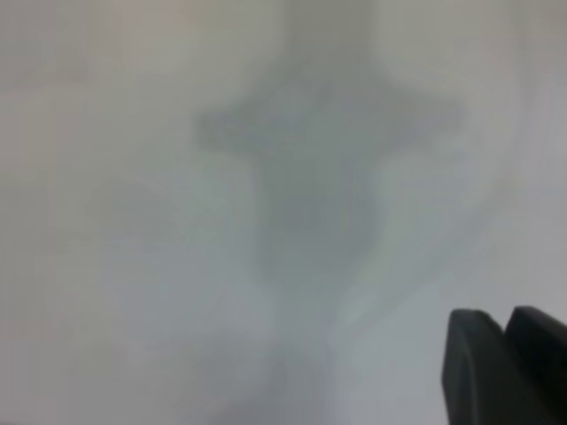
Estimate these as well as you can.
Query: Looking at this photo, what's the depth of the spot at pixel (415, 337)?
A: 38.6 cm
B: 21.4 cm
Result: A
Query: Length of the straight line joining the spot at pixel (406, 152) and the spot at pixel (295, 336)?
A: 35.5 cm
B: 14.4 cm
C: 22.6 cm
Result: B
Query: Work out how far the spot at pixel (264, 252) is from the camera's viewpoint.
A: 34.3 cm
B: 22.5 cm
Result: A
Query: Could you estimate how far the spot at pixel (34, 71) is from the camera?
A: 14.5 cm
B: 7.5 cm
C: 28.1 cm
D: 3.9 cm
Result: C
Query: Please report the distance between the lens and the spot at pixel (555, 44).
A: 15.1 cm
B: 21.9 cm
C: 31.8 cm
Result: C
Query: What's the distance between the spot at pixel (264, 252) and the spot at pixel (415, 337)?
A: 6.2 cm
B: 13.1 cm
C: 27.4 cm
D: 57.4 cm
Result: B
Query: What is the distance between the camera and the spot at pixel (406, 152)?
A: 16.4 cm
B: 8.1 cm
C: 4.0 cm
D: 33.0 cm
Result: D
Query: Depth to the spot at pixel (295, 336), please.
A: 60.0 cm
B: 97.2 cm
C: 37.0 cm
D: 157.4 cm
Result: C
